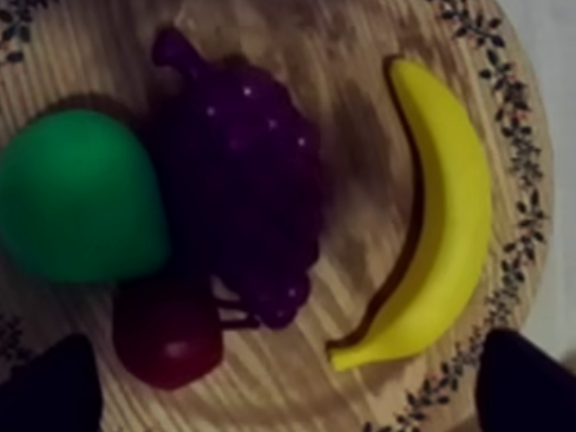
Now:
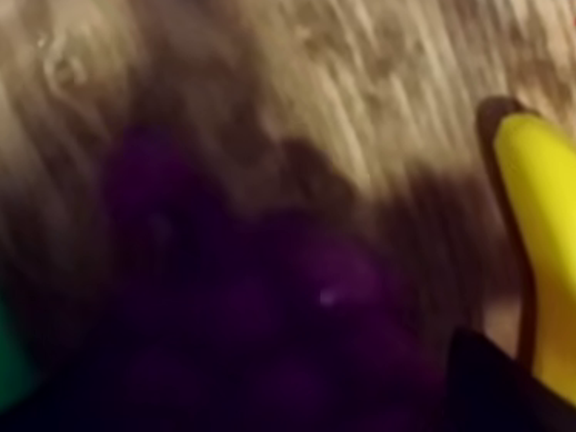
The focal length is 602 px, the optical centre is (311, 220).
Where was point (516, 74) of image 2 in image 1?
[404, 43]
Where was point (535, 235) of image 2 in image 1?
[413, 117]
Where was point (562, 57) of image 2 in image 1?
[428, 35]
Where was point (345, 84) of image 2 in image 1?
[316, 43]
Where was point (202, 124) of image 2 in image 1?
[249, 56]
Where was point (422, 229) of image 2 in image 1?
[355, 118]
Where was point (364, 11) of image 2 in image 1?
[326, 9]
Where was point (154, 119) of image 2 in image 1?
[226, 51]
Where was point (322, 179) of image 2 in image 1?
[305, 87]
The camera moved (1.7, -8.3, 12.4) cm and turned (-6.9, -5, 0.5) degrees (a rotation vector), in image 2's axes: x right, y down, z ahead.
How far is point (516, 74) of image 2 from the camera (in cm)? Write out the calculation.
In image 1: (404, 43)
Lens distortion: too large to triangulate
Depth by eye ~ 13.5 cm
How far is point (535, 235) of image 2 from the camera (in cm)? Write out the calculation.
In image 1: (413, 117)
Lens distortion: too large to triangulate
Depth by eye ~ 13.3 cm
